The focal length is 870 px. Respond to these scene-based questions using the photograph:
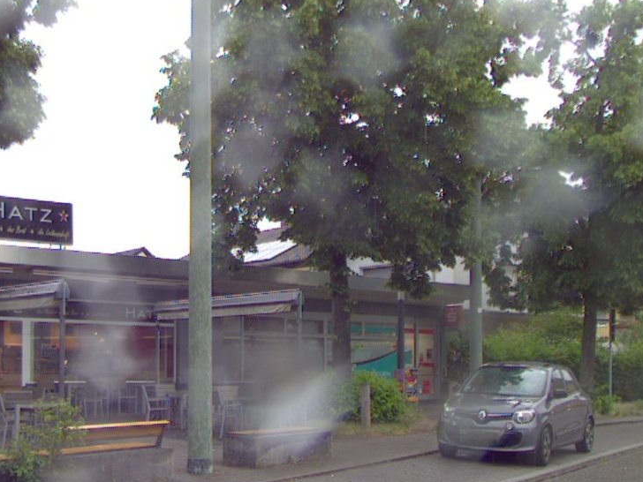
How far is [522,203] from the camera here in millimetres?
26385

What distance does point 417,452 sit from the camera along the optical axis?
14.1 m

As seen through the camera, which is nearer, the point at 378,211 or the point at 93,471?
the point at 93,471

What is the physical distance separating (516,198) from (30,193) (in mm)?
15070

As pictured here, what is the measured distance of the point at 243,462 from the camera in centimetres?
1177

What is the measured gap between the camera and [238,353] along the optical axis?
25.5 m

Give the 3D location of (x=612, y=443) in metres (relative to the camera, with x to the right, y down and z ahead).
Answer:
(5.21, 3.61, 16.97)

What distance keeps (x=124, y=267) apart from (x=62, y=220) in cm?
206

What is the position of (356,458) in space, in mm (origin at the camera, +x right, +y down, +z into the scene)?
(508, 3079, 12926)

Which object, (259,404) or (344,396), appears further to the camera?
(344,396)

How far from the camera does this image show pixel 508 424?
13989 millimetres

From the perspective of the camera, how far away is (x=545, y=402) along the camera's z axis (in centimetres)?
1438

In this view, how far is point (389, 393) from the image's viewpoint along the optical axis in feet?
66.3

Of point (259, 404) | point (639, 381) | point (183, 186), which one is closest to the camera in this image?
point (183, 186)

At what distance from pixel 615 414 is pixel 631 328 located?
65.4 feet

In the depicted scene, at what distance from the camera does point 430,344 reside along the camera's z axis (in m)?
31.3

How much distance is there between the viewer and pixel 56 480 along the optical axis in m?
8.85

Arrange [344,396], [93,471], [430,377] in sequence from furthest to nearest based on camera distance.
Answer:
[430,377], [344,396], [93,471]

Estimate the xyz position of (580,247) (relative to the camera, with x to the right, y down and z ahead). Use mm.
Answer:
(6962, 266, 26106)

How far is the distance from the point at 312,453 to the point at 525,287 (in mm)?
14723

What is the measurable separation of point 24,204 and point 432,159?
30.5ft

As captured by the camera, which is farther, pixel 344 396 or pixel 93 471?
pixel 344 396

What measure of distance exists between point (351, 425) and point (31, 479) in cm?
973
